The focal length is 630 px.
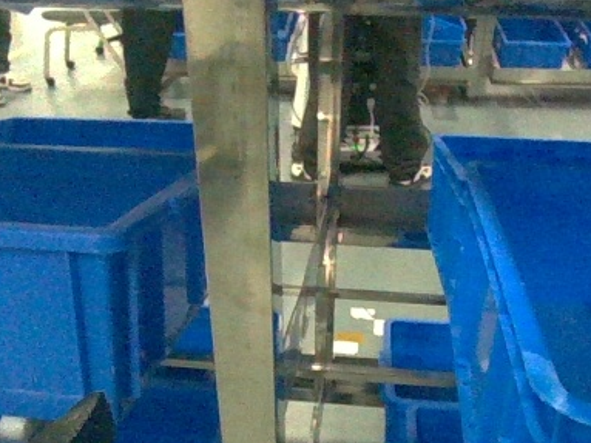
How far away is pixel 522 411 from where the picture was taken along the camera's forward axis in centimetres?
30.9

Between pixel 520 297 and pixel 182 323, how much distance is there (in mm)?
378

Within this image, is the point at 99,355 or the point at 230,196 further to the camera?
the point at 99,355

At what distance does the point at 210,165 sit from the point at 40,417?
1.040 ft

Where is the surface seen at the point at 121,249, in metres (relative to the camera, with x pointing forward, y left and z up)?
(0.457, 0.126, -0.021)

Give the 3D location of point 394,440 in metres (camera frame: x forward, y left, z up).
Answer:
(0.945, -0.152, -0.340)

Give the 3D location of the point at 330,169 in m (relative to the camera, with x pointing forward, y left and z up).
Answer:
(1.075, -0.061, 0.088)

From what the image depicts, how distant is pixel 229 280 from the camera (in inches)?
13.74

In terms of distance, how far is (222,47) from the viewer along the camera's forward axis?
0.958ft

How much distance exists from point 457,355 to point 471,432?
10.1 cm

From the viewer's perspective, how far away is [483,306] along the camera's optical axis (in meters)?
0.441

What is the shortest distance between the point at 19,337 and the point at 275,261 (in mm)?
254

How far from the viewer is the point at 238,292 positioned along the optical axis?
0.352 metres

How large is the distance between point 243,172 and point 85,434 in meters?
0.238

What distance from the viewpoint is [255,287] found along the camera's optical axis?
349mm

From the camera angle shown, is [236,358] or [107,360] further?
[107,360]

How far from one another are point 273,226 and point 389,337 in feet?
3.147

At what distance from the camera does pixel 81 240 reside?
44.5 cm

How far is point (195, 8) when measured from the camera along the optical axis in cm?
28.6

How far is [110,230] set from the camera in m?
0.456
